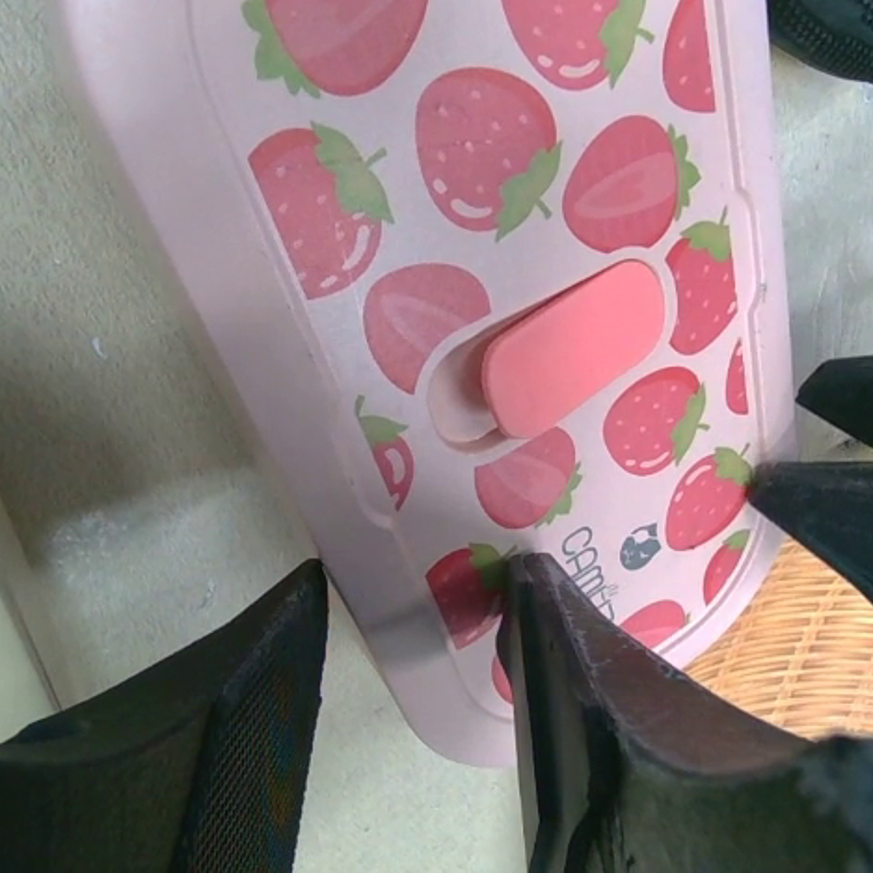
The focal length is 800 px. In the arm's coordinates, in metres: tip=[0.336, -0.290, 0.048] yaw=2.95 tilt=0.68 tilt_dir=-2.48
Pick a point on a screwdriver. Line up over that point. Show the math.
Screwdriver: pixel (851, 26)
Spot straight below the gripper: (429, 564)
Gap right in the image ≈ 0.109 m
Gap up in the image ≈ 0.099 m
Image right, in the arm's axes = (cos(yaw), sin(yaw)) = (cos(2.95), sin(2.95)) = (-0.982, 0.190)
Image up, in the arm's axes = (-sin(yaw), cos(yaw)) = (-0.190, -0.982)
Move = gap right × image right + gap up × image up = 0.109 × (-0.982, 0.190) + 0.099 × (-0.190, -0.982) = (-0.126, -0.077) m
Goal = tip + move = (0.336, -0.290) + (-0.126, -0.077) = (0.210, -0.367) m
Length of the move = √((-0.126)² + (-0.077)²) = 0.148 m
Already lined up (within 0.02 m)? 0.148 ≥ 0.02, so no
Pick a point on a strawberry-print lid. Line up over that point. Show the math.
Strawberry-print lid: pixel (412, 147)
Spot straight below the gripper: (429, 564)
Gap right in the image ≈ -0.009 m
Gap up in the image ≈ 0.073 m
Image right, in the arm's axes = (cos(yaw), sin(yaw)) = (cos(2.95), sin(2.95)) = (-0.982, 0.190)
Image up, in the arm's axes = (-sin(yaw), cos(yaw)) = (-0.190, -0.982)
Move = gap right × image right + gap up × image up = -0.009 × (-0.982, 0.190) + 0.073 × (-0.190, -0.982) = (-0.005, -0.073) m
Goal = tip + move = (0.336, -0.290) + (-0.005, -0.073) = (0.331, -0.363) m
Length of the move = √((-0.005)² + (-0.073)²) = 0.073 m
Already lined up (within 0.02 m)? 0.073 ≥ 0.02, so no
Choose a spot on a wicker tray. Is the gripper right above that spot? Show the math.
Wicker tray: pixel (812, 663)
Spot straight below the gripper: (429, 564)
Gap right in the image ≈ 0.178 m
Gap up in the image ≈ -0.109 m
Image right, in the arm's axes = (cos(yaw), sin(yaw)) = (cos(2.95), sin(2.95)) = (-0.982, 0.190)
Image up, in the arm's axes = (-sin(yaw), cos(yaw)) = (-0.190, -0.982)
Move = gap right × image right + gap up × image up = 0.178 × (-0.982, 0.190) + (-0.109) × (-0.190, -0.982) = (-0.154, 0.141) m
Goal = tip + move = (0.336, -0.290) + (-0.154, 0.141) = (0.182, -0.149) m
Length of the move = √((-0.154)² + 0.141²) = 0.209 m
Lined up (within 0.02 m)? 0.209 ≥ 0.02, so no
